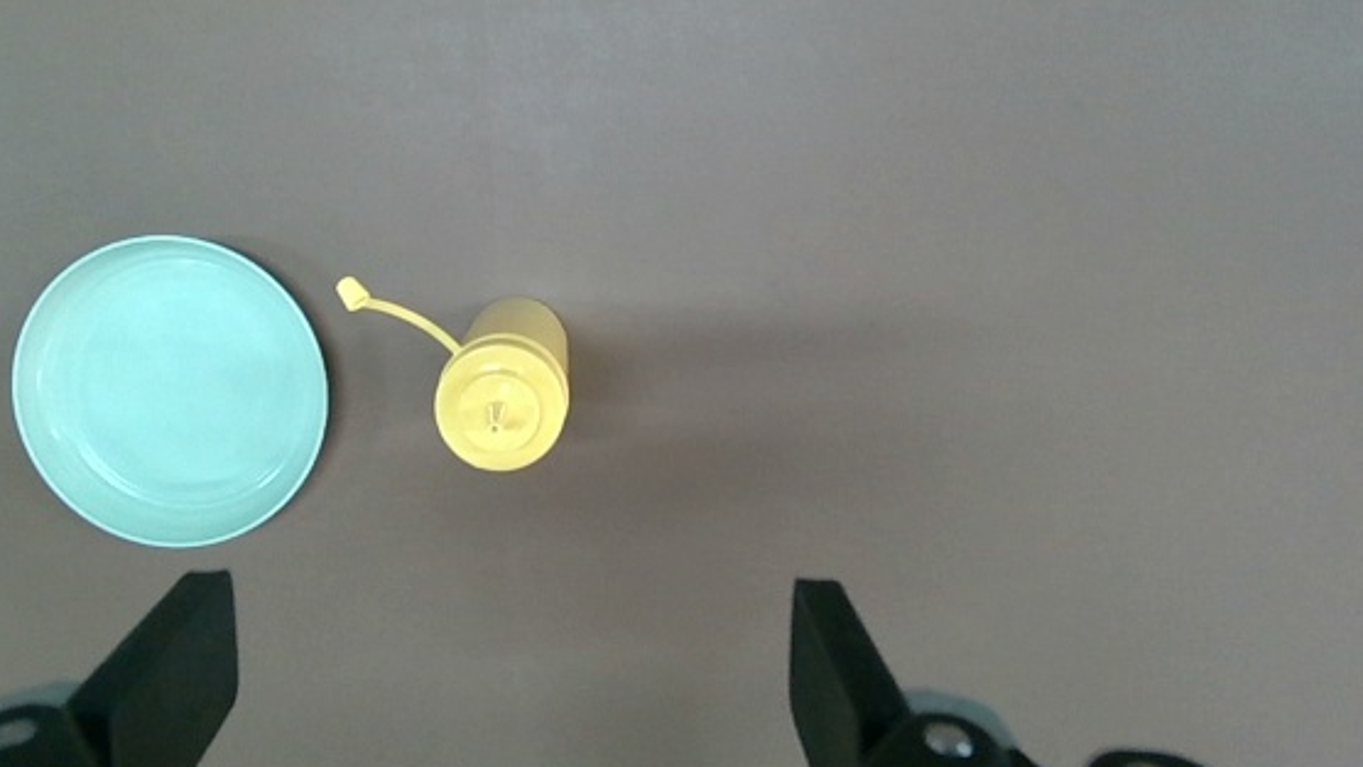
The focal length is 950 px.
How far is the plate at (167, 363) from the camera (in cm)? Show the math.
Physical span ≈ 19.7 cm
Edge pixels: (13, 390), (327, 390)
Apparent span = 327 - 13 = 314 px
Depth = focal length × physical span / apparent span = 950 × 19.7 / 314 = 59.6 cm
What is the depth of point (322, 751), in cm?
63.5
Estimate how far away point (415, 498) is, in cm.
61.7
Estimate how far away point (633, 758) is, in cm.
63.2
